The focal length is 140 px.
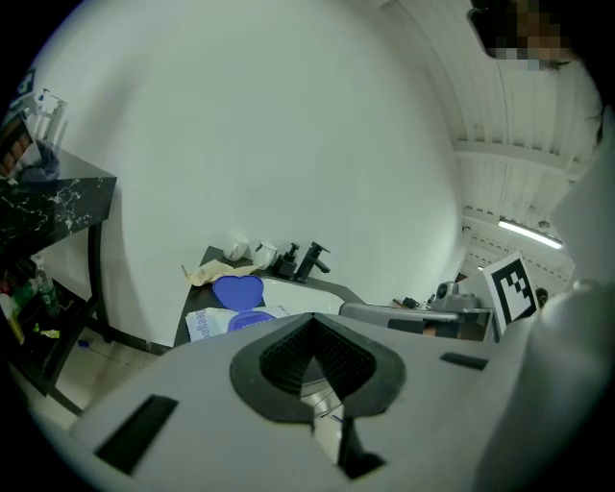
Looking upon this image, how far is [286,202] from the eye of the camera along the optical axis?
21.30 inches

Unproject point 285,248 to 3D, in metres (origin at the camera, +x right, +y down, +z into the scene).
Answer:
(-0.095, 0.022, 0.607)

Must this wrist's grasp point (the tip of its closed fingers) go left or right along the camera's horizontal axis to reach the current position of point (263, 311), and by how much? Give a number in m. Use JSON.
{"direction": "left", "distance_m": 0.099}

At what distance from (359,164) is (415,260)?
121.1cm

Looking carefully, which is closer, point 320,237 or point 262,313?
point 262,313

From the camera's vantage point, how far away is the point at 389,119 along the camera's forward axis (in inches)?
23.55

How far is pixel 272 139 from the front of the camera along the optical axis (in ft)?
1.43

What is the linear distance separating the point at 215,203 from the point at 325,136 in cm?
48.7

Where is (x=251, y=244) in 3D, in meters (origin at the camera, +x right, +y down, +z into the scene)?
(-0.220, 0.005, 0.536)

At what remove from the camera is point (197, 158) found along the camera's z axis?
0.35 meters

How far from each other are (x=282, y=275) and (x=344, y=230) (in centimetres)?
37.1

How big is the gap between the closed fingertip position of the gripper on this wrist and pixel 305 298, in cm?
46.7

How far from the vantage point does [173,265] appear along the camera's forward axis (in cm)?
42.2

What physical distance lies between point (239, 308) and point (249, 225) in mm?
334

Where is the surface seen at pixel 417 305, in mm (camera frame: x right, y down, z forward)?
(1239, 704, 1347)

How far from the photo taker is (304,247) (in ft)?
2.11

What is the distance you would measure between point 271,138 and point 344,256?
0.64 m

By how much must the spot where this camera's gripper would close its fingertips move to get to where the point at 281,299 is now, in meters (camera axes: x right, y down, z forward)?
(-0.097, 0.129, 0.339)

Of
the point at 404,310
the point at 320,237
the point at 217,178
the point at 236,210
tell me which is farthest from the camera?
the point at 320,237

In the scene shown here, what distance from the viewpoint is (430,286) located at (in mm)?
2022

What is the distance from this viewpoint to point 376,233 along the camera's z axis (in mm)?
836

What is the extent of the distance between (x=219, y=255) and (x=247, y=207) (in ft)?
0.64

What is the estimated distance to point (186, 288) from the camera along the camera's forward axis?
0.47m

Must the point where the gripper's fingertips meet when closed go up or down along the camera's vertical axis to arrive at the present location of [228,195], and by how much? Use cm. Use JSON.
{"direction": "up", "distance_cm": 21.5}

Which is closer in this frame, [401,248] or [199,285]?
[199,285]

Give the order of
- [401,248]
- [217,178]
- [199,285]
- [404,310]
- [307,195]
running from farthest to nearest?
1. [401,248]
2. [307,195]
3. [217,178]
4. [199,285]
5. [404,310]

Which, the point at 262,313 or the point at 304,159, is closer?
the point at 262,313
